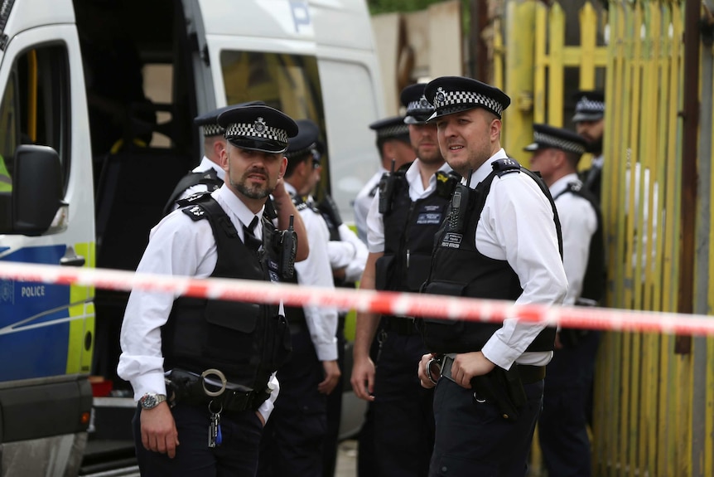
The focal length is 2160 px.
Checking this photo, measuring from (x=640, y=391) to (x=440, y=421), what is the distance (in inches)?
181

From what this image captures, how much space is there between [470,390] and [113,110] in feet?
20.4

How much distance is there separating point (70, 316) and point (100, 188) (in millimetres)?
3273

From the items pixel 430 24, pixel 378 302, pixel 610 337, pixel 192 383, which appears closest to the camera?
pixel 378 302

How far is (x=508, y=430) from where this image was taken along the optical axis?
748cm

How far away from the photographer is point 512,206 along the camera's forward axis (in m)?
7.25

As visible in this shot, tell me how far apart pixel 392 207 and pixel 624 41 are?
2604 mm

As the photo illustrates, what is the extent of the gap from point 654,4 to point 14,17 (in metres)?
4.09

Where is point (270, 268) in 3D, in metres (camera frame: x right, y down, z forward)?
(-0.32, 0.11, 8.05)

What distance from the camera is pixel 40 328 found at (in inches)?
352

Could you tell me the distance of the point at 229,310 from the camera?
24.4ft

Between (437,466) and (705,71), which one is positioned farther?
(705,71)

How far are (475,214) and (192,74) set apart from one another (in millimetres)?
4259

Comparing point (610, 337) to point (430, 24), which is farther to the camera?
point (430, 24)

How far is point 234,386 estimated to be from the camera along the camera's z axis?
24.6 feet

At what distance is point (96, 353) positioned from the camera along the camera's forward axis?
1205 cm

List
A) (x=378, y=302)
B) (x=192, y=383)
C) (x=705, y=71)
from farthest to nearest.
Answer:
(x=705, y=71) > (x=192, y=383) > (x=378, y=302)

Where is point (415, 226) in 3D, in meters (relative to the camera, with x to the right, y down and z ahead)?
(0.26, -0.05, 9.78)

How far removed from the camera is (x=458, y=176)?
9.59 m

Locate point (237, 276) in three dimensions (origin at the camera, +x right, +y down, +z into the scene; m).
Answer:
(-0.41, 0.13, 7.50)

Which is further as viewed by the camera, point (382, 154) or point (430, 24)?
point (430, 24)

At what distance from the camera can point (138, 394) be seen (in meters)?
7.23

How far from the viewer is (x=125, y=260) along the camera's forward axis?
1217 centimetres
